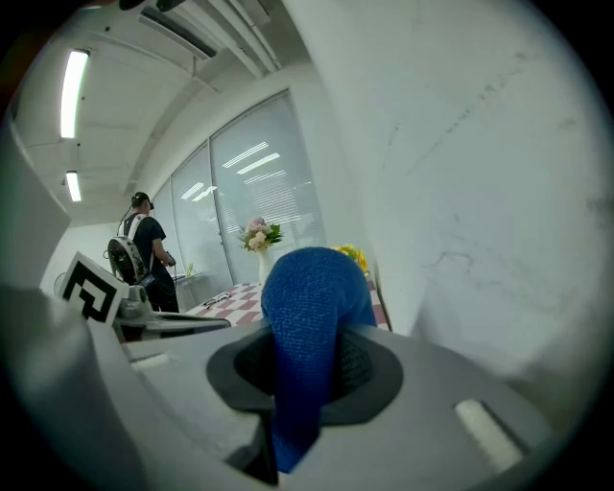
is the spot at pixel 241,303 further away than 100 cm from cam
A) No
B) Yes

A

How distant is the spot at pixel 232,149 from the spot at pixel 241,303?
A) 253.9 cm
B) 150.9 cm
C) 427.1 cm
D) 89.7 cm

B

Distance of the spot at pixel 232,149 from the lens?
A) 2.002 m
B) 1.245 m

B

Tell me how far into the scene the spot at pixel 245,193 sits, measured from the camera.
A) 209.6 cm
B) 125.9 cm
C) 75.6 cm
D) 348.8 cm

B

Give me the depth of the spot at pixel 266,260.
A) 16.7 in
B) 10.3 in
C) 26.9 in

C

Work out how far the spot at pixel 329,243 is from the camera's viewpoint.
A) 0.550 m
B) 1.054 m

B

